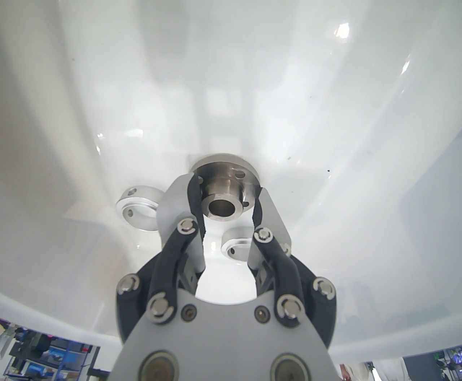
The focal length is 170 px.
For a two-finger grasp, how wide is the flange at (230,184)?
Roughly 4.0 centimeters
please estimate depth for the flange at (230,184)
Roughly 11.8 centimeters
